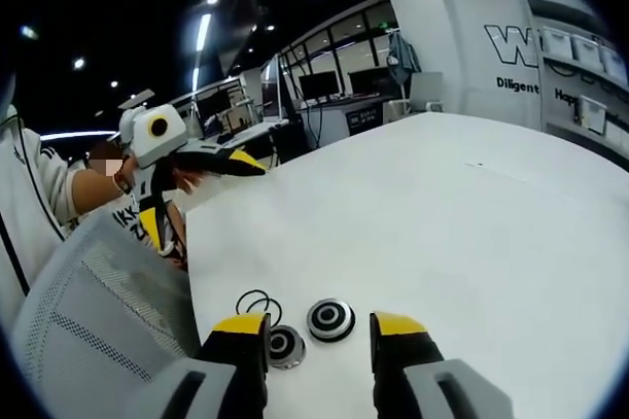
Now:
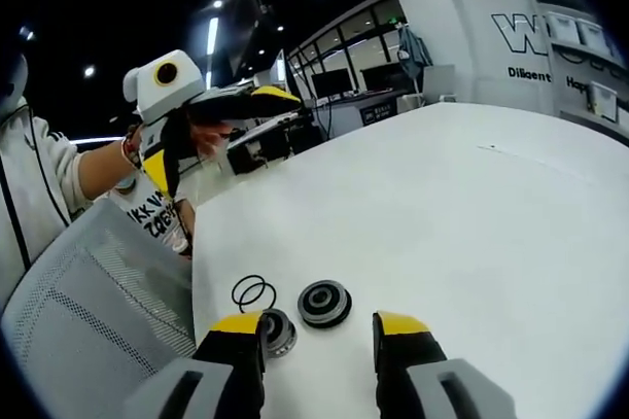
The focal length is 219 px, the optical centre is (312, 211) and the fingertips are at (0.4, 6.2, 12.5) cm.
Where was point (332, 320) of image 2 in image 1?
[339, 335]
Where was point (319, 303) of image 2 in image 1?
[327, 320]
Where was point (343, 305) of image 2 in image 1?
[348, 321]
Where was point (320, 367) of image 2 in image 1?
[330, 377]
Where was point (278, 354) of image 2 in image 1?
[290, 367]
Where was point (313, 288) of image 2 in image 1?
[320, 306]
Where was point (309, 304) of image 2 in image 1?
[318, 320]
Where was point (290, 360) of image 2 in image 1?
[300, 372]
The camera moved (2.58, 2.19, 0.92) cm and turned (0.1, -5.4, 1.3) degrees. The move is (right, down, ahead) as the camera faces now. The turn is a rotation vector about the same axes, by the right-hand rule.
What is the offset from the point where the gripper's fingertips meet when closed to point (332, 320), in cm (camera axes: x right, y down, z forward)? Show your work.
In image 1: (339, 335)
Lens distortion: too large to triangulate
Depth ≈ 15.5 cm
Right of the camera ≈ 1.5 cm
Down from the camera ≈ 8.5 cm
Offset = (right, down, depth) − fingertips = (1.5, 8.5, 15.5) − (0.4, 6.2, 12.5) = (1.1, 2.3, 3.0) cm
Is that point where the fingertips would close? no
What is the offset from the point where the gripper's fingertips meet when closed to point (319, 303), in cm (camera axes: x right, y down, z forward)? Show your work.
In image 1: (327, 320)
Lens distortion: small
Without the rotation = (327, 320) rotated by (-0.1, 5.4, -1.3) degrees = (350, 321)
Disparity in x = 350 − 319 = 31 px
Pixels from centre = 350 − 312 = 38 px
Depth = (focal length × move right − pixels from centre × move ahead) / disparity = (219 × 2.58 − 38 × 0.92) / 31 = (565.02 − 34.96) / 31 = 530.06 / 31 = 17.1 cm
Right of the camera ≈ 0.6 cm
Down from the camera ≈ 7.6 cm
Offset = (right, down, depth) − fingertips = (0.6, 7.6, 17.1) − (0.4, 6.2, 12.5) = (0.2, 1.4, 4.6) cm
Is that point where the fingertips would close? no
